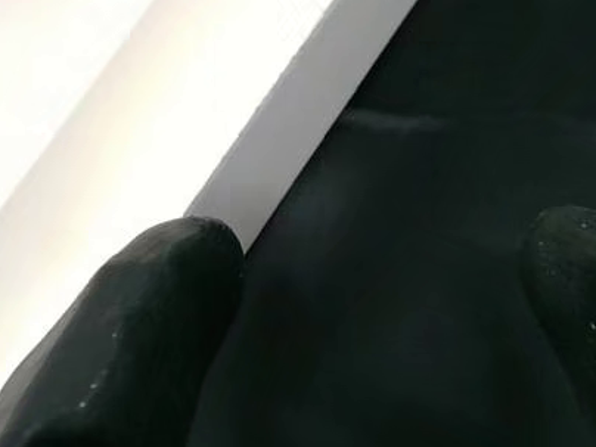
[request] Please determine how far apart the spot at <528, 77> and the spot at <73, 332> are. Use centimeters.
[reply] 10.7 cm
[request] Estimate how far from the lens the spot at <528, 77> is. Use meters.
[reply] 0.128 m
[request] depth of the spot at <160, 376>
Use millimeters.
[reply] 66 mm
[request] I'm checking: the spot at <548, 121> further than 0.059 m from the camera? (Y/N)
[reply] Y
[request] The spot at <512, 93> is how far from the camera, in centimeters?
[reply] 12.8 cm
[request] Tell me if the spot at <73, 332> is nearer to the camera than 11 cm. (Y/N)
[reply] Y
